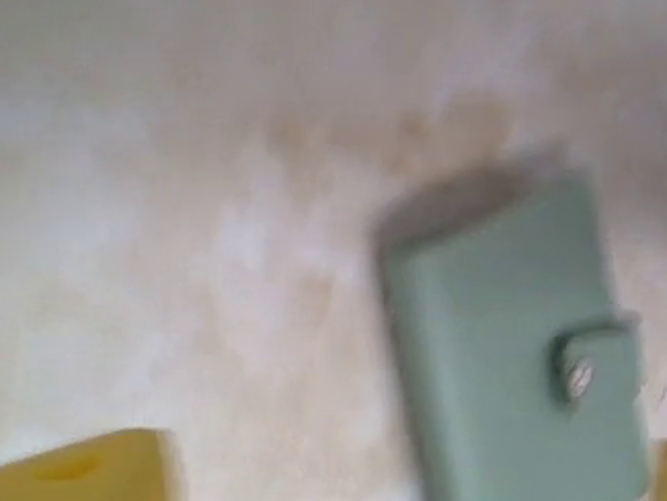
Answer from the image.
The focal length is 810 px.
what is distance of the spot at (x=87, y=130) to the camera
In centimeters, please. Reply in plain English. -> In camera coordinates, the spot at (x=87, y=130) has a depth of 16.9cm.
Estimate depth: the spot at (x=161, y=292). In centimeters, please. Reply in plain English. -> Relative to the camera, the spot at (x=161, y=292) sits at a depth of 18.1cm.
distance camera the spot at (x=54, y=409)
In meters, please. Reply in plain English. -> The spot at (x=54, y=409) is at a depth of 0.172m.
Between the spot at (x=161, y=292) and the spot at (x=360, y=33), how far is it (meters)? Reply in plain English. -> The straight-line distance between the spot at (x=360, y=33) and the spot at (x=161, y=292) is 0.079m.
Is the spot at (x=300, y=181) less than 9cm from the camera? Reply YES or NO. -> NO
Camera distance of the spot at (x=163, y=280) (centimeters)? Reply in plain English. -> Looking through the camera, the spot at (x=163, y=280) is about 18.1cm away.
